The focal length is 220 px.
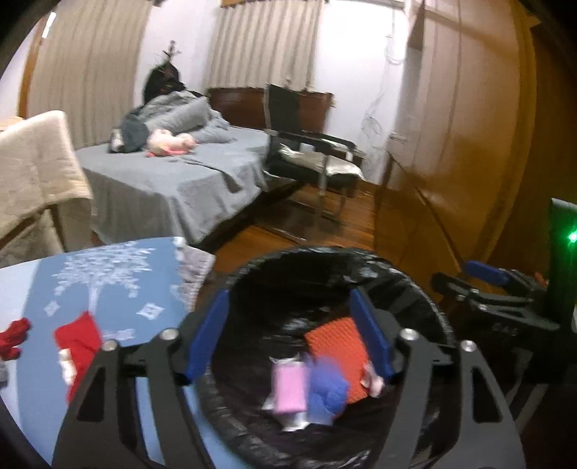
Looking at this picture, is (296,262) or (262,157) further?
(262,157)

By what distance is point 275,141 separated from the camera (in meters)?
1.27

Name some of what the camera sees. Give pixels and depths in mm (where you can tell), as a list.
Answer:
- wooden wardrobe (469, 144): 341 mm
- blue fluffy ball (326, 391): 251 mm
- blue tree-patterned cloth (108, 281): 250 mm
- black liner (325, 253): 364 mm
- pink packet (289, 388)

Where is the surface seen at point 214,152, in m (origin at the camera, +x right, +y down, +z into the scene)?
(-0.432, -0.488, 1.165)

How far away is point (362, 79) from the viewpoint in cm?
195.1

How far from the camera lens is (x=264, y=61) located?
2.10 meters

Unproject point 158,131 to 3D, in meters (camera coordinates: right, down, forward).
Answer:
(-0.763, -0.617, 1.022)

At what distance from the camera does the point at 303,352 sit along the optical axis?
0.34m

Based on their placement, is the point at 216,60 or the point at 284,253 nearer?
the point at 284,253

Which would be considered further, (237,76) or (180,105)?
(237,76)

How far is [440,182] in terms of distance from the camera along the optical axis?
1.669 ft

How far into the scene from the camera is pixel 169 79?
2.04 meters

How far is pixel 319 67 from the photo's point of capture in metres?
2.02

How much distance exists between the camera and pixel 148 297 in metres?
0.25

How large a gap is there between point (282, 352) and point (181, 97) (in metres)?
1.75

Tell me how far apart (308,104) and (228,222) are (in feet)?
6.06

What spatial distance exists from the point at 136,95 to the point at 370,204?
3230 mm

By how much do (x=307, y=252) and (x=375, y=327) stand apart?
27.5 centimetres
